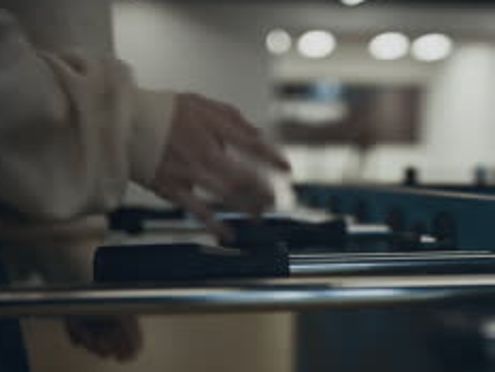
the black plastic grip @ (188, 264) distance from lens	67 centimeters
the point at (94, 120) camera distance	65 centimeters
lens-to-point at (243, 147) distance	69 centimeters
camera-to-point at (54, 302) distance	60 centimeters
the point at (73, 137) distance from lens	64 centimeters
